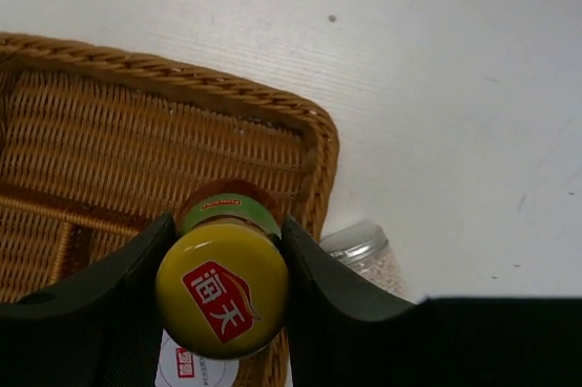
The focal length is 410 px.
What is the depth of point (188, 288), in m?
0.082
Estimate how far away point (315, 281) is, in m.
0.083
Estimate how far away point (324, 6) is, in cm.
34.9
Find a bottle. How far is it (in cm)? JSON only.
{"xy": [221, 283], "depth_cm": 9.8}
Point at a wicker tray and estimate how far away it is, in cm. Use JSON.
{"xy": [74, 142], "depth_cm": 36.0}
